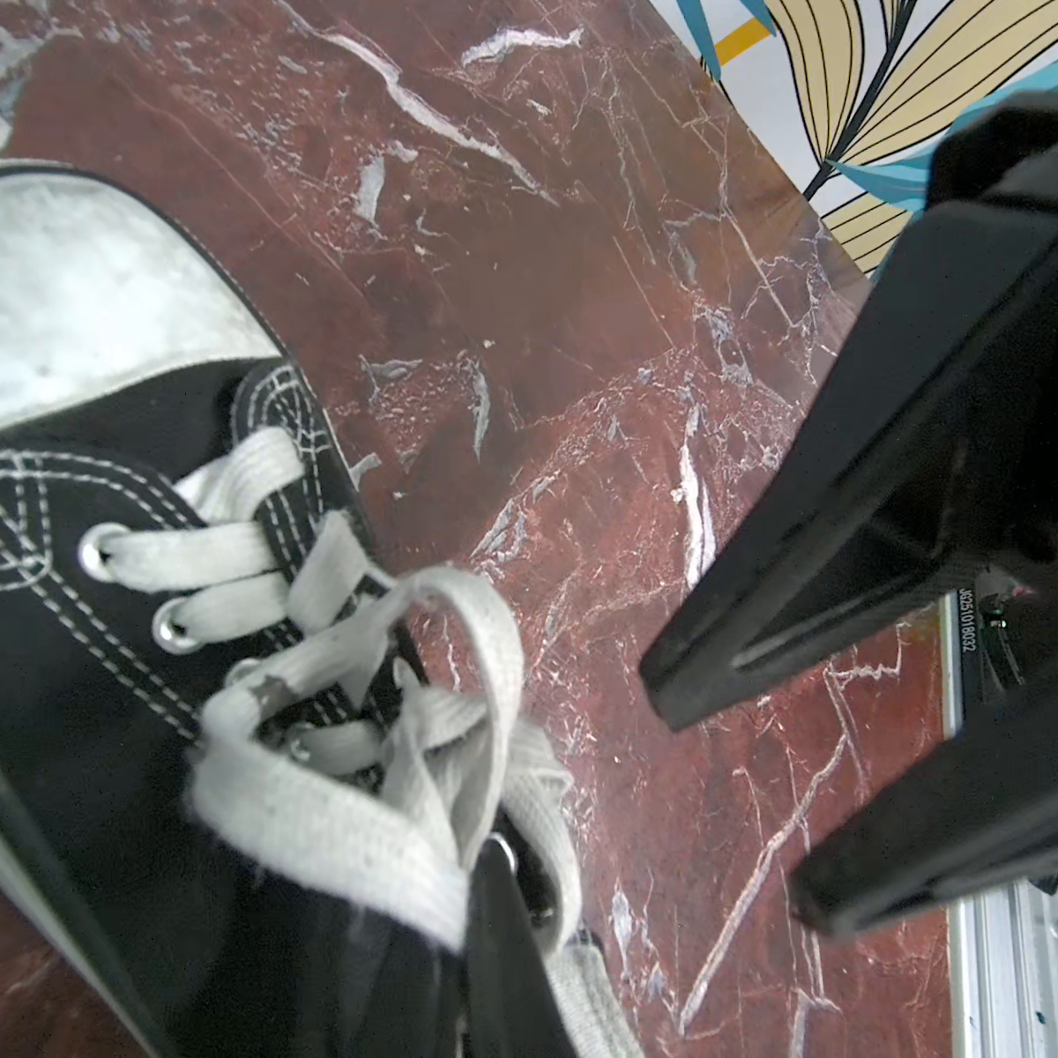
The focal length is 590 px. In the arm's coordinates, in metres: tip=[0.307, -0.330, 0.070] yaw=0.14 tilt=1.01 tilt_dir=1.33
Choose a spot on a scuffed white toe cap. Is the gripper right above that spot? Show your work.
Scuffed white toe cap: pixel (55, 295)
Where the gripper would land: (337, 849)
Offset right in the picture ≈ -0.076 m
Offset up in the picture ≈ 0.085 m
Picture right, in the arm's axes = (cos(yaw), sin(yaw)) = (cos(0.14), sin(0.14)) = (0.990, 0.140)
Picture up, in the arm's axes = (-sin(yaw), cos(yaw)) = (-0.140, 0.990)
Move = offset right * picture right + offset up * picture up = -0.076 * (0.990, 0.140) + 0.085 * (-0.140, 0.990) = (-0.087, 0.074) m
Target = tip + move = (0.307, -0.330) + (-0.087, 0.074) = (0.220, -0.256) m
Distance to move = sqrt((-0.087)^2 + 0.074^2) = 0.114 m
Lined up (within 0.02 m)? 0.114 >= 0.02, so no
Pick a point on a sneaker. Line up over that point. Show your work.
Sneaker: pixel (120, 604)
Where the gripper would land: (337, 849)
Offset right in the picture ≈ -0.055 m
Offset up in the picture ≈ 0.038 m
Picture right, in the arm's axes = (cos(yaw), sin(yaw)) = (cos(0.14), sin(0.14)) = (0.990, 0.140)
Picture up, in the arm's axes = (-sin(yaw), cos(yaw)) = (-0.140, 0.990)
Move = offset right * picture right + offset up * picture up = -0.055 * (0.990, 0.140) + 0.038 * (-0.140, 0.990) = (-0.060, 0.030) m
Target = tip + move = (0.307, -0.330) + (-0.060, 0.030) = (0.247, -0.300) m
Distance to move = sqrt((-0.060)^2 + 0.030^2) = 0.067 m
Lined up before moving (within 0.02 m)? 0.067 >= 0.02, so no
